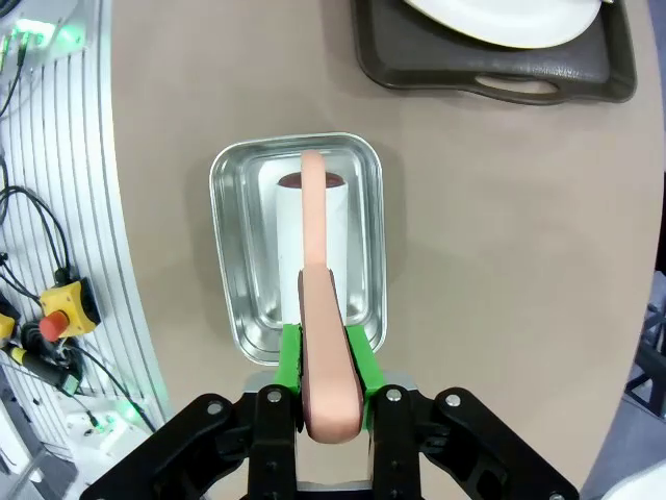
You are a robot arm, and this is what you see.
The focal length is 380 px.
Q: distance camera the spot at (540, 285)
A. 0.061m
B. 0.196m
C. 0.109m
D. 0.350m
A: D.
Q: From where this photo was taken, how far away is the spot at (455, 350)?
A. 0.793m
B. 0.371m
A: B.
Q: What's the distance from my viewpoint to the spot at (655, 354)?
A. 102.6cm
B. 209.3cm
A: A.
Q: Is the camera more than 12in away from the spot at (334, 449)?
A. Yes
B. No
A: A.
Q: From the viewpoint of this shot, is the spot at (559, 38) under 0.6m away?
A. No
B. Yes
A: B.
